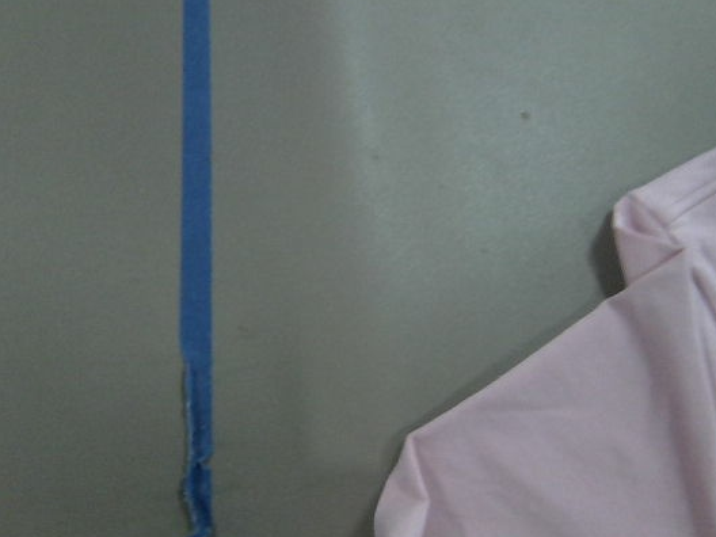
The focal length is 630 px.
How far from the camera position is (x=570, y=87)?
246 mm

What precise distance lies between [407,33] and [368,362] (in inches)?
5.08

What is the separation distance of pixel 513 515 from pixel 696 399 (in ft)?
0.247

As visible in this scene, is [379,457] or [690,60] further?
[690,60]

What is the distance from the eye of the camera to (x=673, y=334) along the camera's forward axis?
219 mm

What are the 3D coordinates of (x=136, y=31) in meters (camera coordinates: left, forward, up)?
(0.081, 0.229, 0.086)

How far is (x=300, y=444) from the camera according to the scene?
19.1cm

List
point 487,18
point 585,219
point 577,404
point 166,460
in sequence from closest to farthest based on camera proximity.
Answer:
point 166,460 < point 577,404 < point 585,219 < point 487,18

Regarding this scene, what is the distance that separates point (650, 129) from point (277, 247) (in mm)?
151

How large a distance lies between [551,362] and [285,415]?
8.9cm

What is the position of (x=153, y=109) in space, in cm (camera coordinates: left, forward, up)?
(7.2, 22.1, 5.6)

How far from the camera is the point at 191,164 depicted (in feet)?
0.707

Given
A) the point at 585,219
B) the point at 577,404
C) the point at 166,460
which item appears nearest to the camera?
the point at 166,460

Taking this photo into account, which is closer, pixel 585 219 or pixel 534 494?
pixel 534 494

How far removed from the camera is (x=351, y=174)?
22.2 centimetres

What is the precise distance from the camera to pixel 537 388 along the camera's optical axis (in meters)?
0.206

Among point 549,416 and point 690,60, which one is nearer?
point 549,416

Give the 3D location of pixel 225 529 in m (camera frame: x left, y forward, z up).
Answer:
(0.038, 0.181, -0.076)

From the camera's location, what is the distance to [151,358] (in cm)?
19.4

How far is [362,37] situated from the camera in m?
0.241

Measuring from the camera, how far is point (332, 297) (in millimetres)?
207

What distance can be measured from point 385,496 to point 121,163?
0.455 feet

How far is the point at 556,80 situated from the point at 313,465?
0.557 ft
